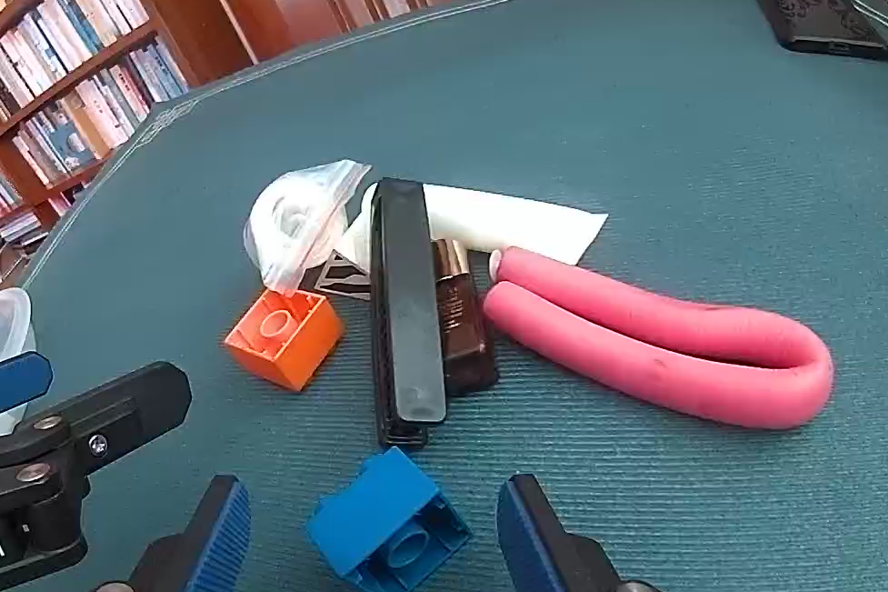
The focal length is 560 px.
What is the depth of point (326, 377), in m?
0.205
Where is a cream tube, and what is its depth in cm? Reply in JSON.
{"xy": [492, 222], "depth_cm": 19.9}
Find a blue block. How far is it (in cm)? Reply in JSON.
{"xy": [390, 526], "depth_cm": 12.5}
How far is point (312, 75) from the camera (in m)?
0.452
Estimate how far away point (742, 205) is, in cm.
17.3
